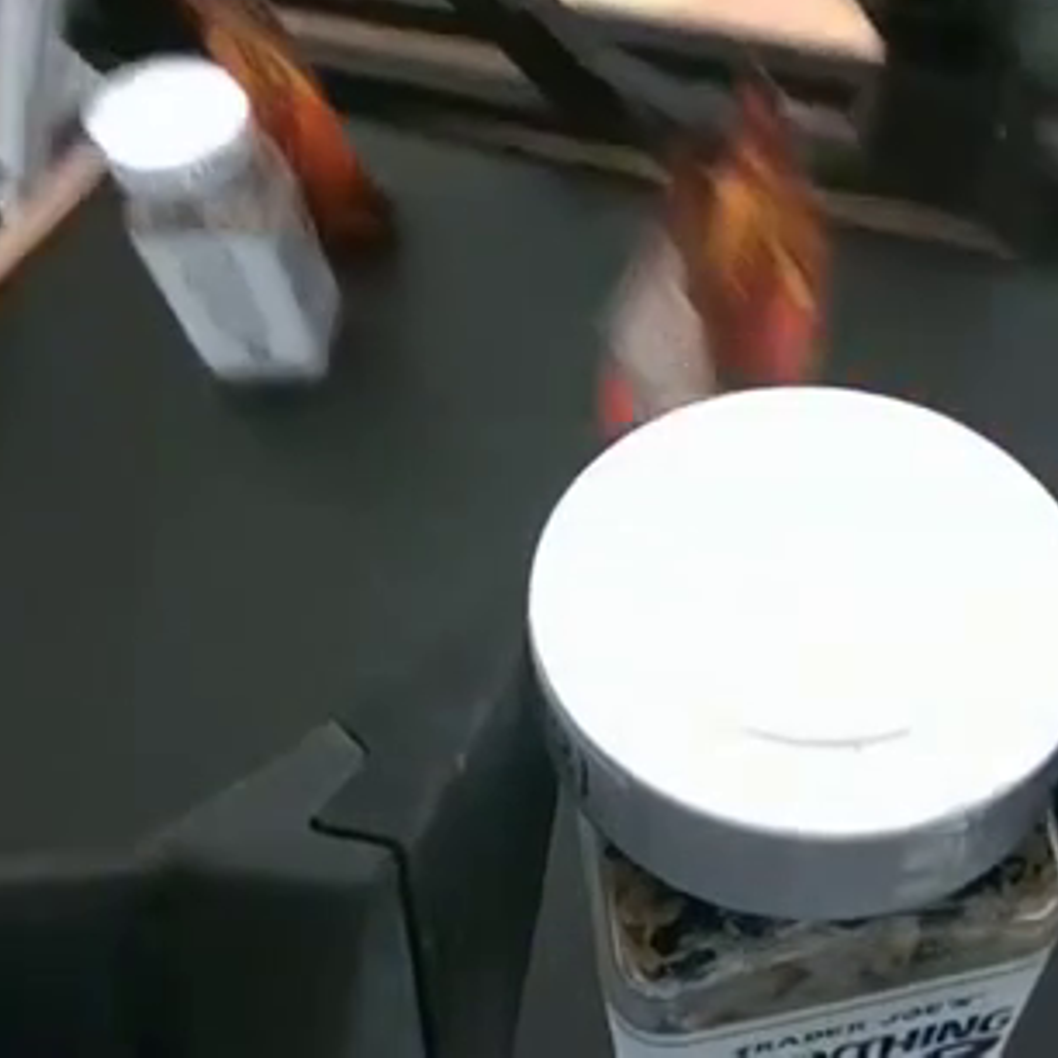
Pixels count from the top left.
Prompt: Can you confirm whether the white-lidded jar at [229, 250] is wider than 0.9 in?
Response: yes

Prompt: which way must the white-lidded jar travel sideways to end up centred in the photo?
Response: right

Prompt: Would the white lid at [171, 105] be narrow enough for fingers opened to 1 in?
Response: no

